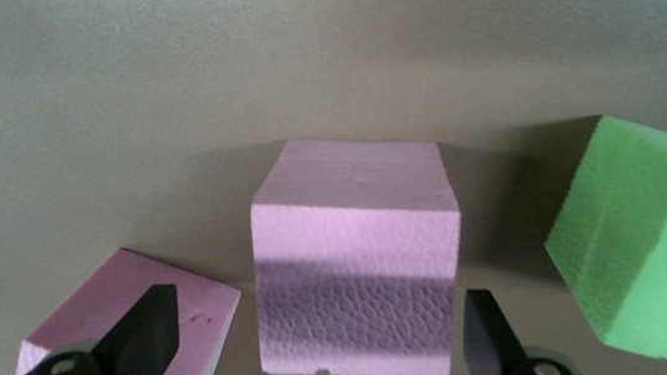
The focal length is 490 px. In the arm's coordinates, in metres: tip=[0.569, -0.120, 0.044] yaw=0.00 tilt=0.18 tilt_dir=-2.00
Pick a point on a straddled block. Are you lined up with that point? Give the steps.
Straddled block: at (354, 257)
Going straight down, the gripper lands at: (321, 314)
Gap right in the picture ≈ 0.013 m
Gap up in the picture ≈ 0.030 m
Picture right, in the arm's axes = (cos(yaw), sin(yaw)) = (cos(0.00), sin(0.00)) = (1.000, 0.000)
Picture up, in the arm's axes = (-sin(yaw), cos(yaw)) = (0.000, 1.000)
Move = gap right × picture right + gap up × picture up = 0.013 × (1.000, 0.000) + 0.030 × (0.000, 1.000) = (0.013, 0.030) m
Target = tip + move = (0.569, -0.120) + (0.013, 0.030) = (0.582, -0.090) m
Length of the move = √(0.013² + 0.030²) = 0.033 m
Lined up (within 0.02 m)? 0.033 ≥ 0.02, so no
